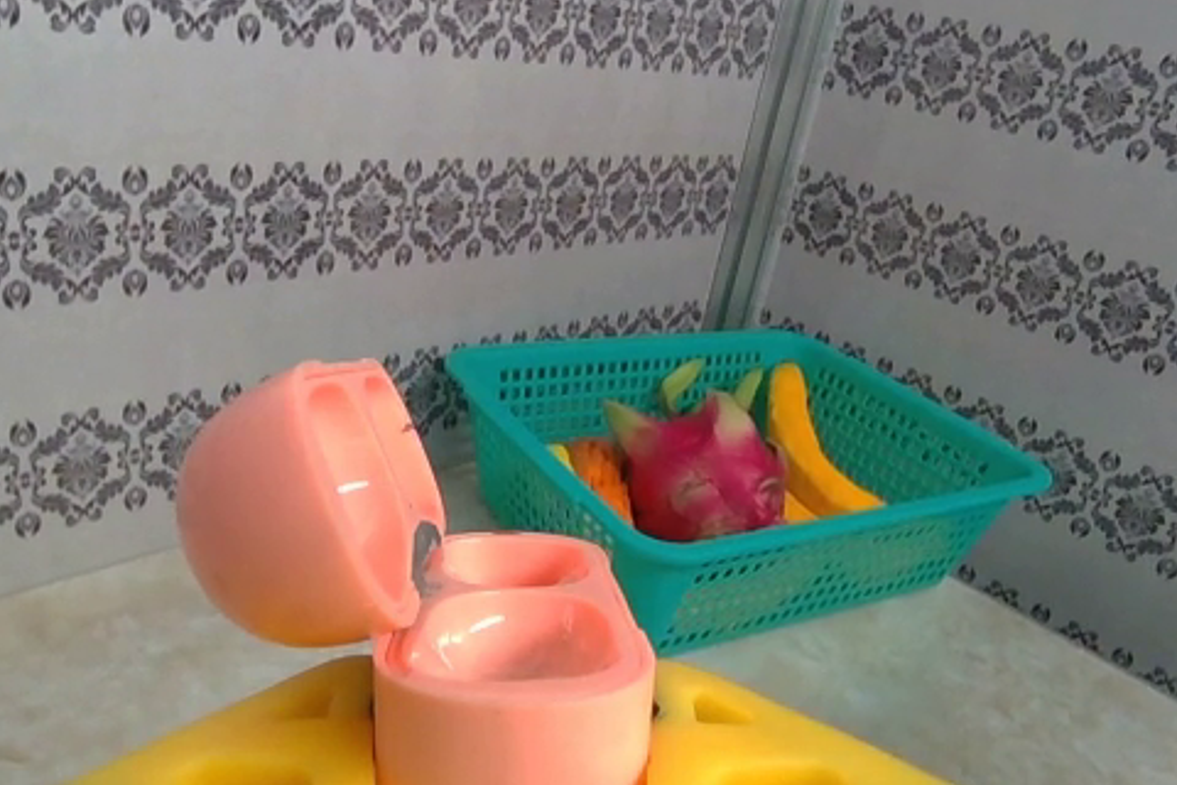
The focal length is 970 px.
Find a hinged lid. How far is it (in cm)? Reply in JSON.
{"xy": [310, 506], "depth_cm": 7.3}
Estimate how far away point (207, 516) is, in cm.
7.7
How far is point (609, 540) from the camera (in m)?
0.514
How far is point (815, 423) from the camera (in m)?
0.789
